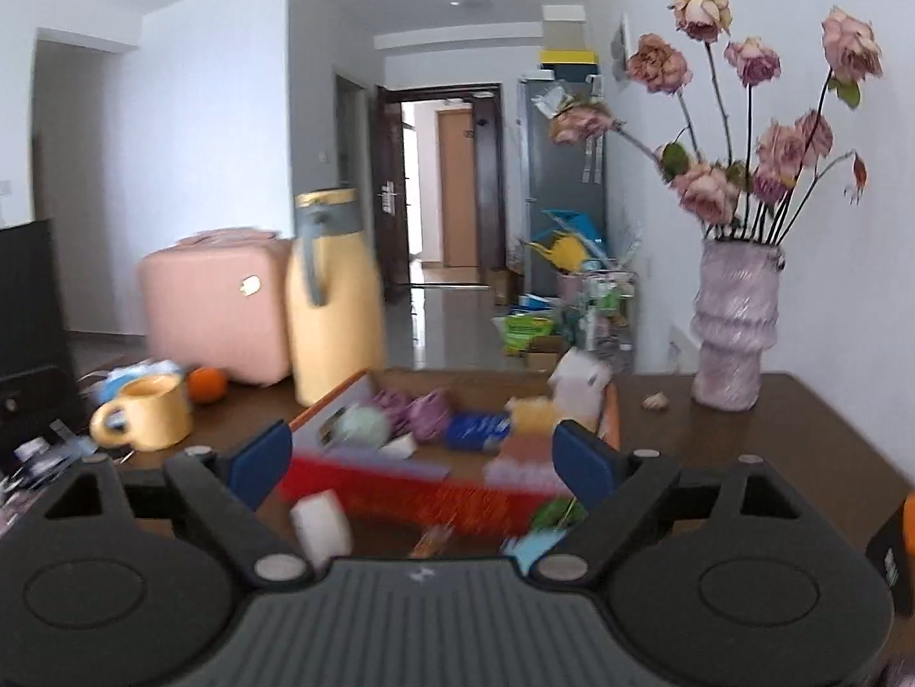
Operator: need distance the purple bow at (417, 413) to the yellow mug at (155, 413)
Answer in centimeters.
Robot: Approx. 35.0cm
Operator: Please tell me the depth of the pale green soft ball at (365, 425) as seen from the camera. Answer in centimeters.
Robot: Approx. 52.9cm
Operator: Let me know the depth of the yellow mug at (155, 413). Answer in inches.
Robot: Approx. 22.1in
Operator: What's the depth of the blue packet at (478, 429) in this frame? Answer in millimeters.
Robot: Approx. 558mm
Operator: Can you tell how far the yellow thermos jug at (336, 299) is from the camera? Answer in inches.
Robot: Approx. 25.7in
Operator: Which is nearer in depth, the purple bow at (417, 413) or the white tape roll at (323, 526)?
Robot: The white tape roll
